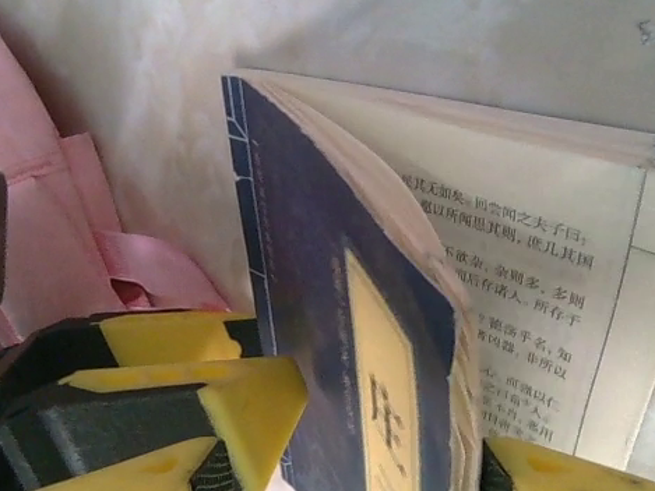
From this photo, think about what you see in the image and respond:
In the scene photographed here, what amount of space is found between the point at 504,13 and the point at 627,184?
0.142 ft

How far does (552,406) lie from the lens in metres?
0.14

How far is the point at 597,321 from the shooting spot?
125 millimetres

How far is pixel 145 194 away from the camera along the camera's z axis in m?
0.25

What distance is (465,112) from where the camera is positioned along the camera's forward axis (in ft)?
0.41

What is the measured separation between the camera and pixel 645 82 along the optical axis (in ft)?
0.33

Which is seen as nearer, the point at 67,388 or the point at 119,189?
the point at 67,388

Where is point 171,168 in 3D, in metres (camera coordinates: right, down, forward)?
(-0.062, -0.031, 0.222)

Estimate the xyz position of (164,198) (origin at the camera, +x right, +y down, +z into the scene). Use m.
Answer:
(-0.069, -0.020, 0.237)

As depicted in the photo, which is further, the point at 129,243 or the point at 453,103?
the point at 129,243

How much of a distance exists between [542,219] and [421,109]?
0.128 feet

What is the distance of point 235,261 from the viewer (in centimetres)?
21.9

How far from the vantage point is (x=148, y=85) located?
20.9 cm

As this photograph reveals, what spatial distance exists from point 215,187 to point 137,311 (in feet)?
0.21

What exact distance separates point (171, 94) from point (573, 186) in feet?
0.48

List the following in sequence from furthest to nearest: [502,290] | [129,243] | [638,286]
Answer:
[129,243]
[502,290]
[638,286]

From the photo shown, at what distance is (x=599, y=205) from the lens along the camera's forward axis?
0.11 meters
